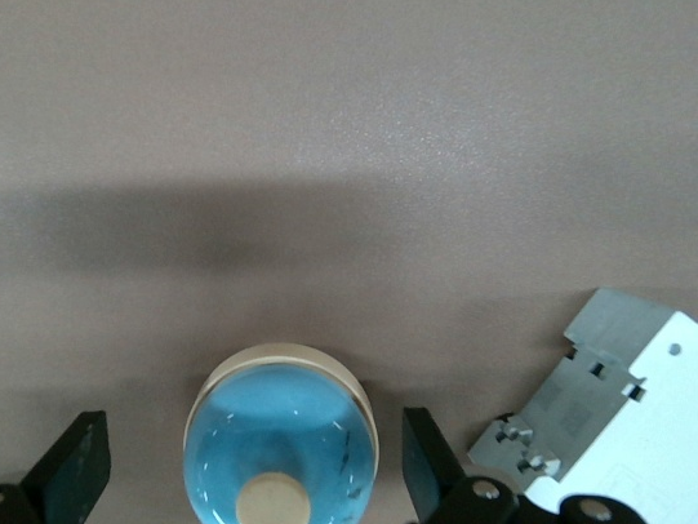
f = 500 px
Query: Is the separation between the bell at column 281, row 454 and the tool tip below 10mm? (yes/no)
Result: No.
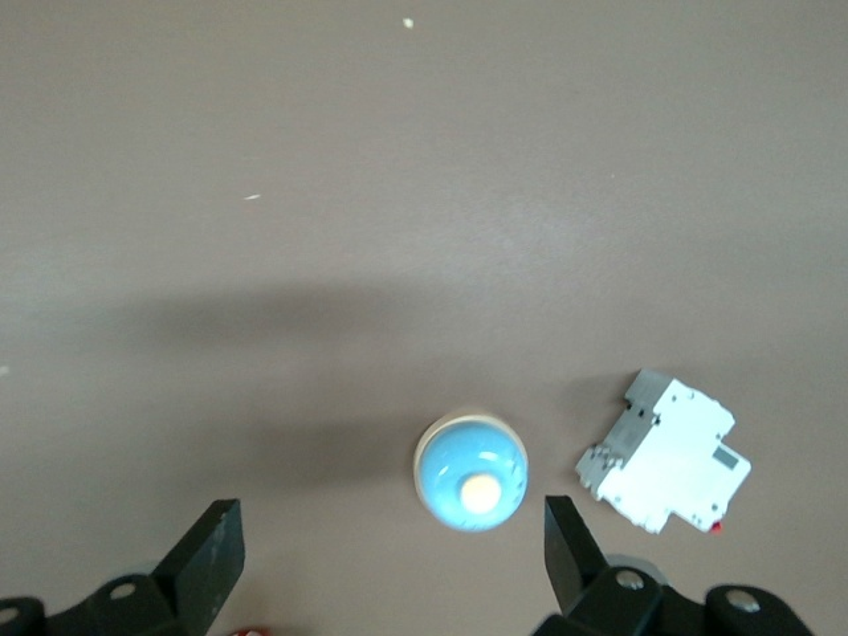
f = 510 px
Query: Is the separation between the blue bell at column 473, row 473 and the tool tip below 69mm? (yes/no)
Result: No.
